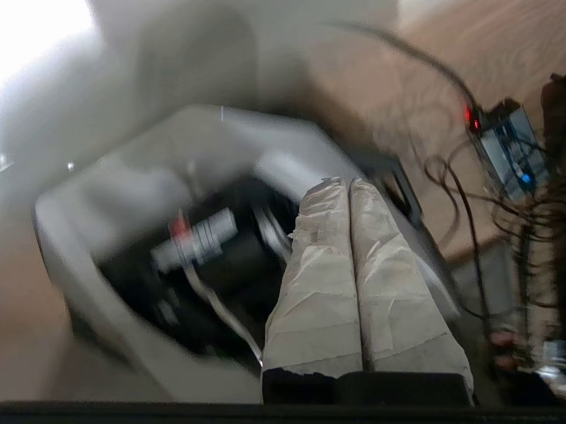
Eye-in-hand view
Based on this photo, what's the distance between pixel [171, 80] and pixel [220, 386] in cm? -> Approximately 56 centimetres
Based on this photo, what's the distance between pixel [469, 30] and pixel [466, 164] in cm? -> Approximately 28 centimetres
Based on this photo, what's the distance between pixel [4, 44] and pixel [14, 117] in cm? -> Approximately 11 centimetres
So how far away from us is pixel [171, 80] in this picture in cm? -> Approximately 64 centimetres
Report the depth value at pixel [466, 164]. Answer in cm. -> Approximately 80 centimetres
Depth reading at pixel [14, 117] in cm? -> Approximately 65 centimetres
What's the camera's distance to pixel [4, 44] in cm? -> Approximately 59 centimetres
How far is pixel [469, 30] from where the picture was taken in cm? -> Approximately 65 centimetres
